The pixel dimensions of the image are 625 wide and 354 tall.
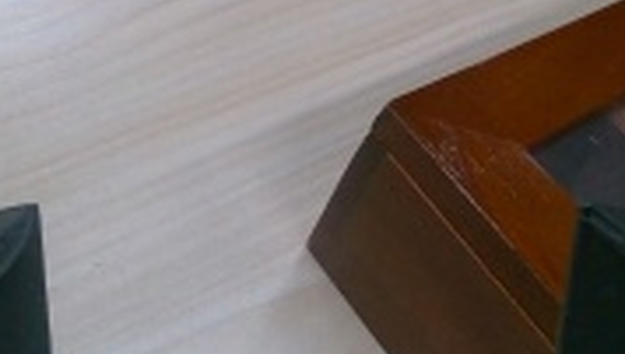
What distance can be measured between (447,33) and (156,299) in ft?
0.513

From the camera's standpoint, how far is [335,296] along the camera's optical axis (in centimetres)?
20.9

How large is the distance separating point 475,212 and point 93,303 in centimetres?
9.5

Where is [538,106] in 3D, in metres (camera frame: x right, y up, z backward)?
(0.054, 0.017, -0.190)

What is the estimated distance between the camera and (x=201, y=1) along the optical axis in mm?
262

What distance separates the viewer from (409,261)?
0.601 ft

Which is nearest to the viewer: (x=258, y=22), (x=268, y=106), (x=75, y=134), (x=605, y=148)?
(x=605, y=148)

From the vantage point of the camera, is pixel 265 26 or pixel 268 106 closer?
pixel 268 106

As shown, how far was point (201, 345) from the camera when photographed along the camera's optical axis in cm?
19.0

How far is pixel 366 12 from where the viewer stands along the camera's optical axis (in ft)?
0.928

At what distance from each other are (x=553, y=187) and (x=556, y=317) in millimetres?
32

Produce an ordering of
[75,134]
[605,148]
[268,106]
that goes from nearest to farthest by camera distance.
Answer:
[605,148]
[75,134]
[268,106]

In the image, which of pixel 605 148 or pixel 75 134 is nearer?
pixel 605 148

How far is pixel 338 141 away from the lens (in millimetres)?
243

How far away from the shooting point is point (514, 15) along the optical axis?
12.08 inches

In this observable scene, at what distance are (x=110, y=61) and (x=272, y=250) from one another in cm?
8.0

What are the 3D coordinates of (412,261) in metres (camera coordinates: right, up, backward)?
(0.023, -0.020, -0.183)

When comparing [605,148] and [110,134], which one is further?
[110,134]

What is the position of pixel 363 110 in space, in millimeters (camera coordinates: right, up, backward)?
(16, 22, -254)

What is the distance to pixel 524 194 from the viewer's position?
6.75 inches

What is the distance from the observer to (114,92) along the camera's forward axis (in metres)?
0.228

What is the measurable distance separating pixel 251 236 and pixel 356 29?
9.9cm

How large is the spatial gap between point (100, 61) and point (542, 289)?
147 millimetres
